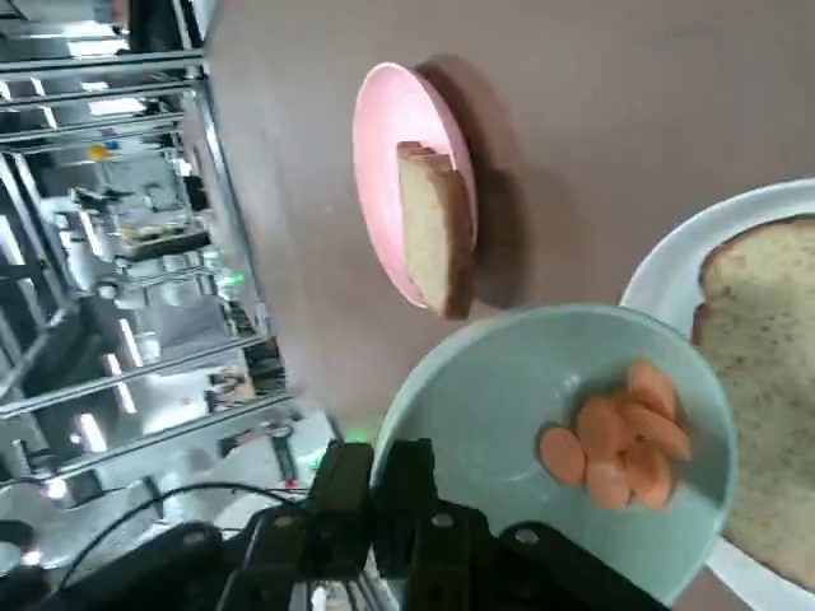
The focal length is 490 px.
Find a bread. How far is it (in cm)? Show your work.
Position in the image: (437, 223)
Endpoints: (431, 149), (444, 317)
Apparent span = √((444 - 431)² + (317 - 149)²) = 169 px
Actual span ≈ 11.5 cm
Distance = focal length × actual span / apparent span = 490 × 11.5 / 169 = 33.3 cm
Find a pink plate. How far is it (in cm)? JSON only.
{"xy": [400, 108], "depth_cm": 40.0}
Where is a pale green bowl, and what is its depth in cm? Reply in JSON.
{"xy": [511, 376], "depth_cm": 17.4}
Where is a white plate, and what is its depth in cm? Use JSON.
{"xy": [664, 289], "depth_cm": 21.6}
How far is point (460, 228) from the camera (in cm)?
29.4
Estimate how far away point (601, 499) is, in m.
0.175
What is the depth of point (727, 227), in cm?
17.9
